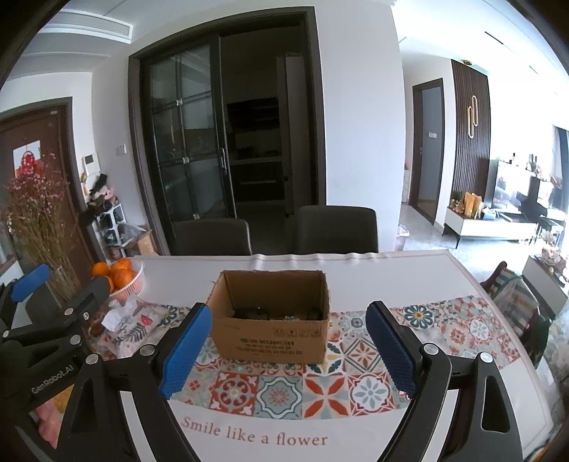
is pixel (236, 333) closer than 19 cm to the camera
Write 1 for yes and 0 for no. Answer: 0
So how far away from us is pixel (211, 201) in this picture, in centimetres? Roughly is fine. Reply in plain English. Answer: Looking through the camera, pixel (211, 201) is about 176 cm away.
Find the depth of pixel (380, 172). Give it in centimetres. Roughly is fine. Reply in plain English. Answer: Pixel (380, 172) is at a depth of 144 cm.
